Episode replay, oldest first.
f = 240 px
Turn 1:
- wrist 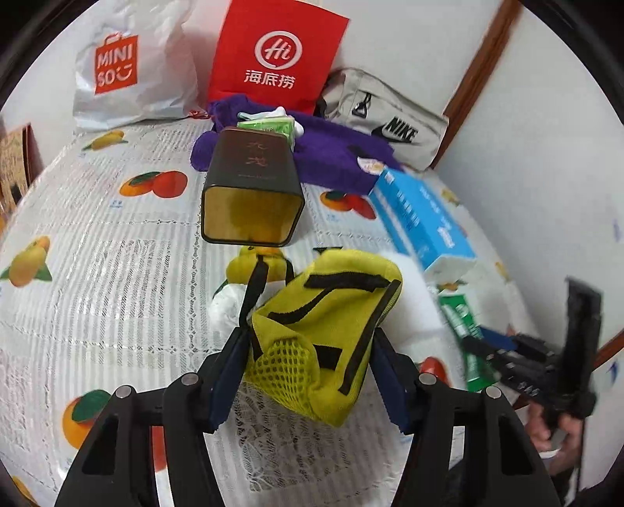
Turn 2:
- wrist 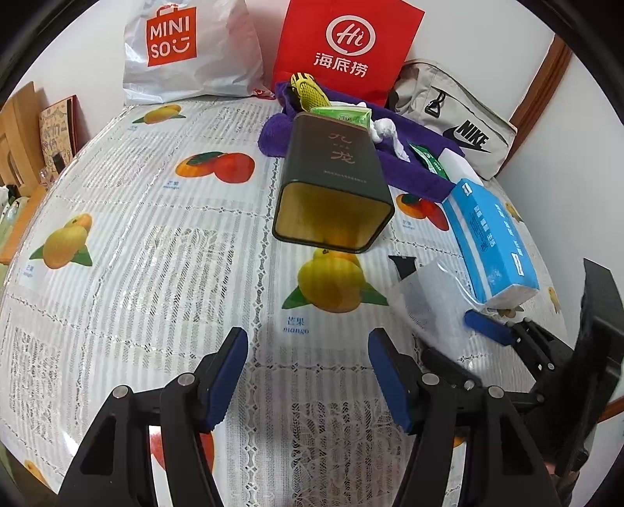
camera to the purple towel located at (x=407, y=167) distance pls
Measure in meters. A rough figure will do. 0.25 m
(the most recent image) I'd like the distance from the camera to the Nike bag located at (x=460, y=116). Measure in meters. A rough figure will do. 0.34 m
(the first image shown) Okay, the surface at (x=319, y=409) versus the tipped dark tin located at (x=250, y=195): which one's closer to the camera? The surface at (x=319, y=409)
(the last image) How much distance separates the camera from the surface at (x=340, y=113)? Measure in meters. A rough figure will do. 0.22 m
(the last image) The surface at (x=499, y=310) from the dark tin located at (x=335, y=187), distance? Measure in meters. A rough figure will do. 0.25 m
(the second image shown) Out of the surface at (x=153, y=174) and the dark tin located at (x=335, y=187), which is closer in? The dark tin located at (x=335, y=187)
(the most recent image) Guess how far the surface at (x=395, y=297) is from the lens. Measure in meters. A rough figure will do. 0.19 m
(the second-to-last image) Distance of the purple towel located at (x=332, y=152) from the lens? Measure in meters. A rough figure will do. 0.39 m
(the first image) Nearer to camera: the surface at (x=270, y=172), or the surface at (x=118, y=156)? The surface at (x=270, y=172)
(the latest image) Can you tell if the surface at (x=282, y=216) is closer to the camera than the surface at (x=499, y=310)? Yes
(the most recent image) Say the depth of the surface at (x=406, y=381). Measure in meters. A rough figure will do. 0.07 m
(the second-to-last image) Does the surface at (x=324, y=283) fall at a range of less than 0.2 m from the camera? Yes
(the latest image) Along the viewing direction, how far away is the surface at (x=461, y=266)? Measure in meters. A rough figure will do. 0.24 m
